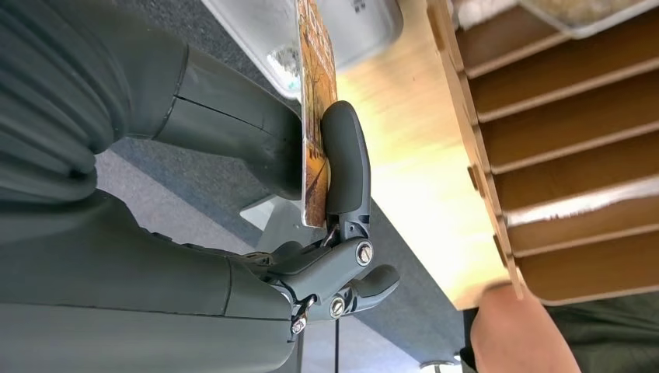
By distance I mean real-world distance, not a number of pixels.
Q: Distance of point (x=622, y=207) relative to point (x=622, y=216)?
A: About 0.5 centimeters.
Q: Compared to point (x=585, y=186), how much farther from the lens is point (x=341, y=60)?
A: About 4.1 centimeters.
Q: What is the true 3D distance from point (x=620, y=285) to point (x=585, y=186)?
A: About 5.4 centimeters.
Q: Give the depth of point (x=622, y=216) relative to the camera.
A: About 15.3 centimeters.
Q: Estimate the distance between the camera and point (x=601, y=287).
A: About 16.5 centimeters.
Q: what is distance of point (x=636, y=177) to the camera
A: About 14.2 centimeters.
